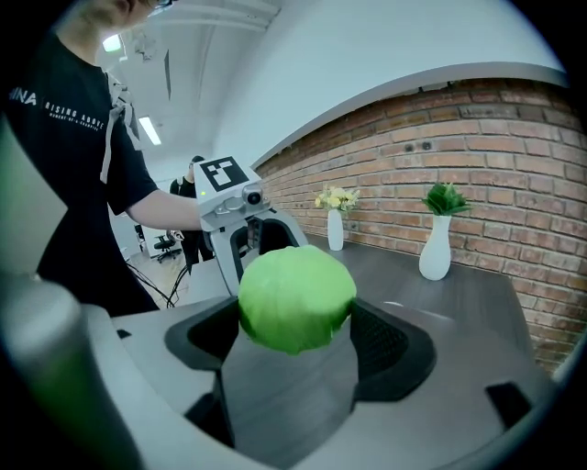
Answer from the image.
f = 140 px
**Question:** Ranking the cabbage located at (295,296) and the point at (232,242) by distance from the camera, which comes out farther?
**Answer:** The point at (232,242) is farther.

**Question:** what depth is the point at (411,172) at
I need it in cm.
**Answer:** Its depth is about 43.5 cm.

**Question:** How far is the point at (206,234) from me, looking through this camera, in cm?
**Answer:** It's about 15.9 cm away.

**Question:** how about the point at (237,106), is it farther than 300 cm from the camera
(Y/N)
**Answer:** N

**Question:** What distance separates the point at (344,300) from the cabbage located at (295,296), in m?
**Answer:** Around 0.032 m, point to point.

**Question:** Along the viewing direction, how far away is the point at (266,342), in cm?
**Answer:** Estimated at 7.1 cm.

